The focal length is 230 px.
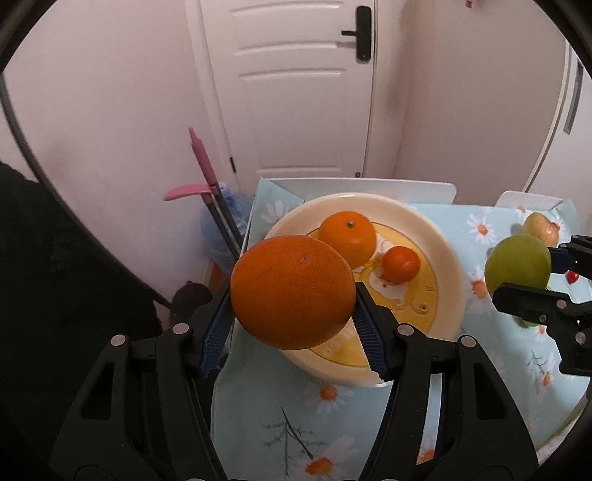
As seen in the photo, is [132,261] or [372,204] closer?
[372,204]

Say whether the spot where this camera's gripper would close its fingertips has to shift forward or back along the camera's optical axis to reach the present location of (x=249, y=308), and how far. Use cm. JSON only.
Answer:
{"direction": "back", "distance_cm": 4.6}

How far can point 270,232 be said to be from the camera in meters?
0.222

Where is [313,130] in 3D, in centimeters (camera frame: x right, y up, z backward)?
(10.1, 48.6, -108.8)

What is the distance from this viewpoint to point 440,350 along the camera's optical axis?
0.062 meters

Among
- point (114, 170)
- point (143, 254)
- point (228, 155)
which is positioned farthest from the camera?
point (228, 155)

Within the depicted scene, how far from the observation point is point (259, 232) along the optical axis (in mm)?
221

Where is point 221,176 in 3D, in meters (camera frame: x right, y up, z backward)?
(-0.417, 0.289, -1.250)

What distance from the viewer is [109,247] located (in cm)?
45.7

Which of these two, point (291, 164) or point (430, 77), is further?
point (291, 164)

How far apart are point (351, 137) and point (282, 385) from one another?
1159 millimetres

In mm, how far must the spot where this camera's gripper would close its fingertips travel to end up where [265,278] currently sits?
47

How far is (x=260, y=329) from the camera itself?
8.4 cm

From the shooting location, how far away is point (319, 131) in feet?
3.575

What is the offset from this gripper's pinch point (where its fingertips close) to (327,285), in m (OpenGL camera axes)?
(0.014, 0.011, 0.041)

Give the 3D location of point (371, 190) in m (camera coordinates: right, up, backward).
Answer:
(0.097, 0.044, -0.271)

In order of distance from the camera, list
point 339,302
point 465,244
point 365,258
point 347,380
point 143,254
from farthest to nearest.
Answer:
point 143,254 → point 465,244 → point 365,258 → point 347,380 → point 339,302

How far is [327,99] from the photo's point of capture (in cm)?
95.1

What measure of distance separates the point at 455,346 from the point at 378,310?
37 millimetres

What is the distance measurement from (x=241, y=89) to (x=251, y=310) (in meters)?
1.110

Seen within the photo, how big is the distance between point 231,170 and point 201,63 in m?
0.650

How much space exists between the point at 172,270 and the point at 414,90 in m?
1.299

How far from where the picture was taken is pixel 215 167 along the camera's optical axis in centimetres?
115.9

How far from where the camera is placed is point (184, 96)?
76.7 centimetres

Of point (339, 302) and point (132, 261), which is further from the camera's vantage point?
point (132, 261)

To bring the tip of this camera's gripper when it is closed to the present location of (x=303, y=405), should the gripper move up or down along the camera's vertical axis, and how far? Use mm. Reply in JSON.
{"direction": "down", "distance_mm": 112}

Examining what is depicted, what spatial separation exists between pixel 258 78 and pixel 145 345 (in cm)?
110.2
